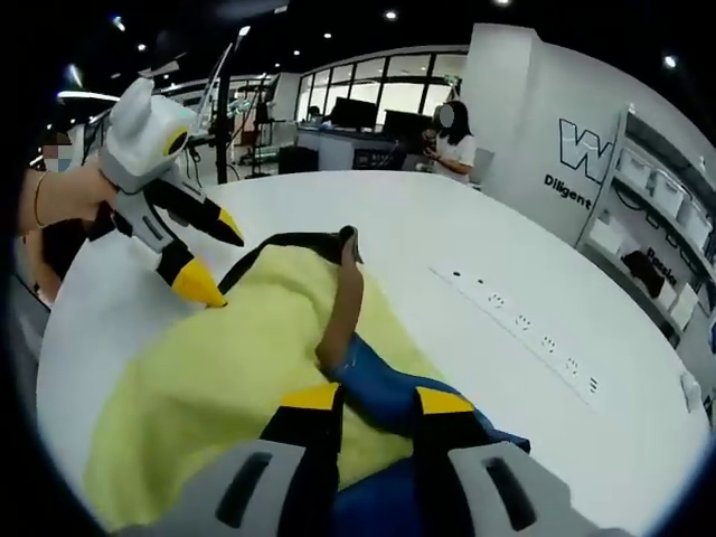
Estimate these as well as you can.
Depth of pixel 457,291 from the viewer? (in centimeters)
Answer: around 25.2 centimeters
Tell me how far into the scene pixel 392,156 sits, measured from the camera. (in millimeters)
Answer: around 1957 millimeters
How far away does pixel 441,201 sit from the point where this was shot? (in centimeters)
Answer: around 52.7 centimeters
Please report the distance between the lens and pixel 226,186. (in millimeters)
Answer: around 424 millimeters
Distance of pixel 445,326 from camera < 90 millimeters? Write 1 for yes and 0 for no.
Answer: 0
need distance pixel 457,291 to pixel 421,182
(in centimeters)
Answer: around 50.9 centimeters
